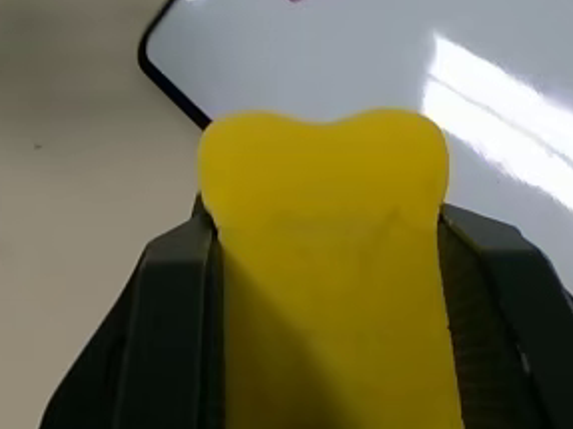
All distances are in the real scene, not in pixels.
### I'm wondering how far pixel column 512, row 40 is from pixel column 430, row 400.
As the crow flies, pixel column 430, row 400 to pixel column 512, row 40 is 6.0 inches.

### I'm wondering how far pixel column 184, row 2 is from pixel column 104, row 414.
As the crow flies, pixel column 104, row 414 to pixel column 184, row 2 is 9.6 inches.

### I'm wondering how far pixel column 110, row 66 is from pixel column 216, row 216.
As the crow flies, pixel column 216, row 216 to pixel column 110, row 66 is 8.6 inches.

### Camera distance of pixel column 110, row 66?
From where the picture was taken, pixel column 110, row 66 is about 11.7 inches away.

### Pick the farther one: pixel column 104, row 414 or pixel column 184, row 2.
Out of pixel column 104, row 414 and pixel column 184, row 2, the one further from the camera is pixel column 184, row 2.

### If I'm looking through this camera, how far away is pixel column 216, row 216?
From where the picture was taken, pixel column 216, row 216 is about 3.7 inches away.

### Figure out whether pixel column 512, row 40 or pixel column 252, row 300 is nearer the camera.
In the depth comparison of pixel column 252, row 300 and pixel column 512, row 40, the closer one is pixel column 252, row 300.

